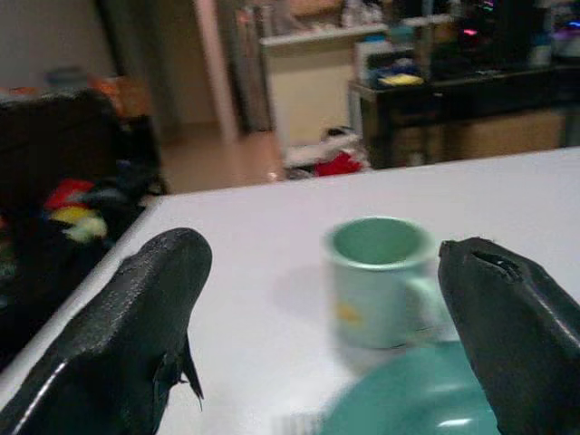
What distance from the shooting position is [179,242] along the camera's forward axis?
0.274ft

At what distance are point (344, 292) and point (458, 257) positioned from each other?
20.0 cm

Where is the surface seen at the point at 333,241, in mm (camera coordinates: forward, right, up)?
(306, 34, -20)

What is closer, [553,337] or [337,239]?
[553,337]

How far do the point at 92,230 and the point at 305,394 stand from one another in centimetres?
108.4

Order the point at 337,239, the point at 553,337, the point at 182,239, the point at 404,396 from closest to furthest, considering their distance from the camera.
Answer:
the point at 553,337 → the point at 182,239 → the point at 404,396 → the point at 337,239

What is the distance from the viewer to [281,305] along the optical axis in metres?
0.361

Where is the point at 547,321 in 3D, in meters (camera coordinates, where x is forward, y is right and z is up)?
(0.063, 0.044, -0.018)

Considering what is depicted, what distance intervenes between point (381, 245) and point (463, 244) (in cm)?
23.6

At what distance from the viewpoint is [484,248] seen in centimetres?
8.2

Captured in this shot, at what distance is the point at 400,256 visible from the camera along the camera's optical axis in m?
0.318

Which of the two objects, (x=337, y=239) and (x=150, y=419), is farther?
(x=337, y=239)

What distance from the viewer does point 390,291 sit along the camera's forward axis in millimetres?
258

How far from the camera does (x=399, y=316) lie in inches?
10.45

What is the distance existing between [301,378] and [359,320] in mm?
64

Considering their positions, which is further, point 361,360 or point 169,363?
point 361,360

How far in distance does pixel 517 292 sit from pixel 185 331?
0.070m

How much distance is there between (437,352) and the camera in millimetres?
244

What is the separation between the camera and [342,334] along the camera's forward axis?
0.313 m

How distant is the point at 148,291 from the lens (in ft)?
0.225

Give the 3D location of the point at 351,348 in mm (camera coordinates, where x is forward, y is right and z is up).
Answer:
(304, 49, -109)

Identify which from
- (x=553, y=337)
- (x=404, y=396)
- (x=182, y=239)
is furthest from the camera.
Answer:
(x=404, y=396)

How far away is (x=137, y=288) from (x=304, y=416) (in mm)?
229
